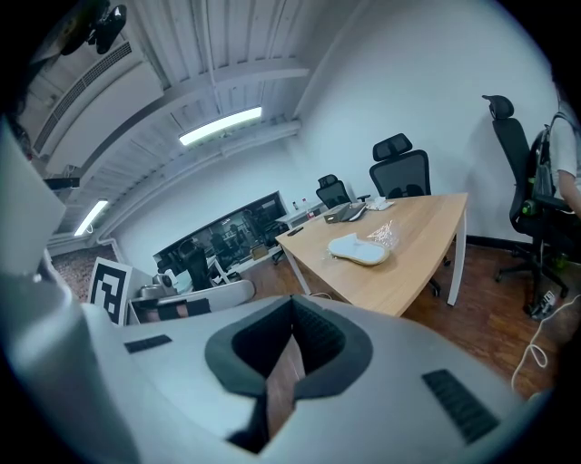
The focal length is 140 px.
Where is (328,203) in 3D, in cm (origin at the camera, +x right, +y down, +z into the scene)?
(60.3, -42.1, 206.4)

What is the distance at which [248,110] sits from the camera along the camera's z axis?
4.813ft

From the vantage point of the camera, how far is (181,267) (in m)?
2.83

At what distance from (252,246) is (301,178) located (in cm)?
209.5

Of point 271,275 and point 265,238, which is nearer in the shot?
point 271,275

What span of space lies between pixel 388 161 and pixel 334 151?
4.382 feet

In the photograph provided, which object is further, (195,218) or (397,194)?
(195,218)

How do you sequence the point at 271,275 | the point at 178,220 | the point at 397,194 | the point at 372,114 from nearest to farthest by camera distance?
the point at 397,194 → the point at 372,114 → the point at 271,275 → the point at 178,220

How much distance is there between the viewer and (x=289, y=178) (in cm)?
324.3

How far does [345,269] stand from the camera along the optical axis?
415mm

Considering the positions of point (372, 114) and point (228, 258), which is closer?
point (372, 114)

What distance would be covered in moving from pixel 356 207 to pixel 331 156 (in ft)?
5.76

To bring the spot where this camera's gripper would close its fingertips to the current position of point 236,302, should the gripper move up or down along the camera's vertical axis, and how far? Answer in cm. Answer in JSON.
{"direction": "down", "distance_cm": 2.1}

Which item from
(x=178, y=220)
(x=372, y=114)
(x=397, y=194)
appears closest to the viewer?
(x=397, y=194)

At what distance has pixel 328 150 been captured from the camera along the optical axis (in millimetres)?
2224

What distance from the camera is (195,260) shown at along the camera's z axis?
1.30 metres

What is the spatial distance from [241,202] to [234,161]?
971 mm

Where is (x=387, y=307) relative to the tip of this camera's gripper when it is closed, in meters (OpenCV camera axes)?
(0.209, 0.107, 0.120)

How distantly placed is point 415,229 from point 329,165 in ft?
7.68

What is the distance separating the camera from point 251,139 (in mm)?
2326

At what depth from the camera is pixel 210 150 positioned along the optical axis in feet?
7.16

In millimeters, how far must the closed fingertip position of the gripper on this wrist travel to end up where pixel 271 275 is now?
2356

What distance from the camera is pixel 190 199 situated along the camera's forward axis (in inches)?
105.72

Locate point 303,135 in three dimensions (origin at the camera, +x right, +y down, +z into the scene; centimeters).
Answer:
(31.1, -205.6, 261.2)

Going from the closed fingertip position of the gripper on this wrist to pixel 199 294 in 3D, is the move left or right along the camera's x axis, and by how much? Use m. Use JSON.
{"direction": "left", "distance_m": 0.079}

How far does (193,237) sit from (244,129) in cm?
281.5

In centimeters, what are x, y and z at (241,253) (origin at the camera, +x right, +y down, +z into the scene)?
(-121.1, 57.4, 332.0)
